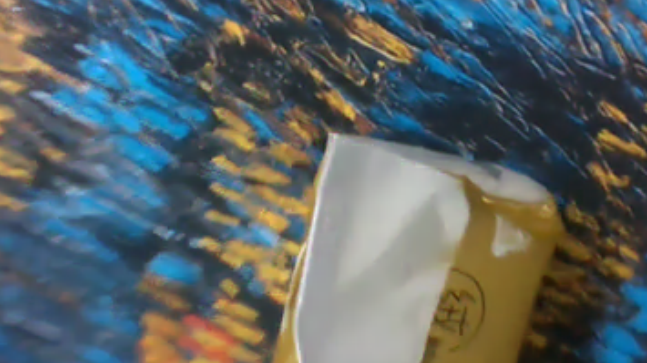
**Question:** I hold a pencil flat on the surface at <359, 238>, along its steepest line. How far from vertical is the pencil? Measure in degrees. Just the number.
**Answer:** 84

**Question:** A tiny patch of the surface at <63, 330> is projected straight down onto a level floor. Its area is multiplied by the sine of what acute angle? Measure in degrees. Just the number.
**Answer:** 90

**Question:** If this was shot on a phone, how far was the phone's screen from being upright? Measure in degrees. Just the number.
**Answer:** 80

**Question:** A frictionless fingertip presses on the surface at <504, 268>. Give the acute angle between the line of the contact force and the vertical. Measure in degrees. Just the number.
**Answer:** 24

